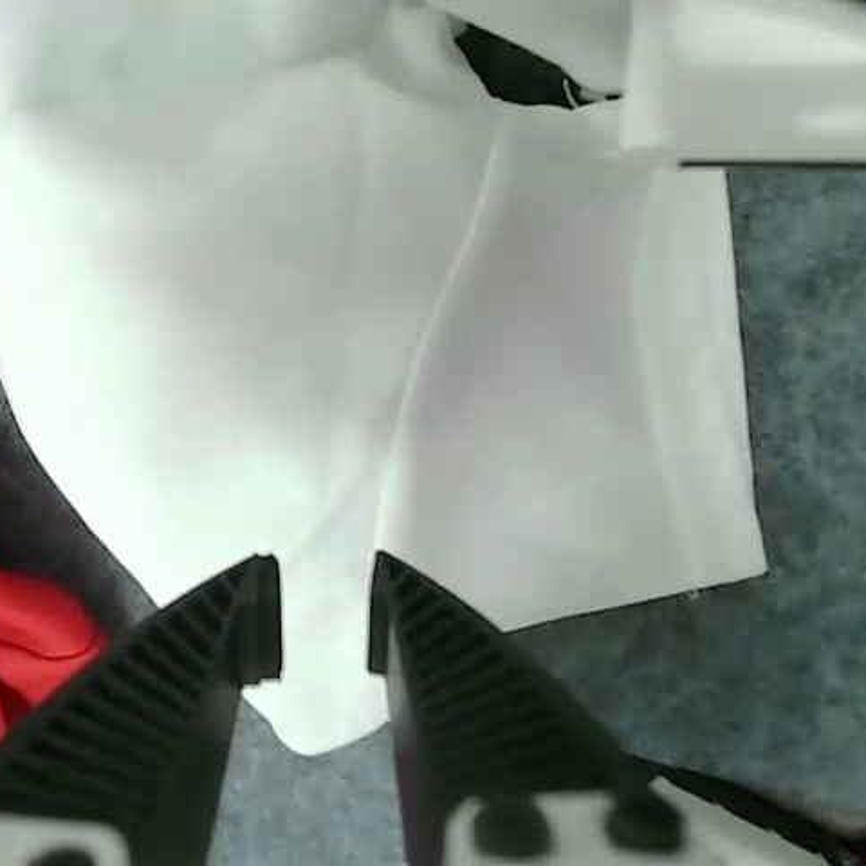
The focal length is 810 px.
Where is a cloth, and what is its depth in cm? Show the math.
Pixel: (244, 248)
Edge pixels: (9, 401), (727, 220)
Span in pixels = sqrt((727 - 9)**2 + (401 - 220)**2) = 740 px
Physical span ~ 16.8 cm
Depth = focal length * physical span / span in pixels = 810 * 16.8 / 740 = 18.4 cm
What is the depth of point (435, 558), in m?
0.199
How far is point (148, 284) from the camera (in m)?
0.190
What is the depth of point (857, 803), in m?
0.204
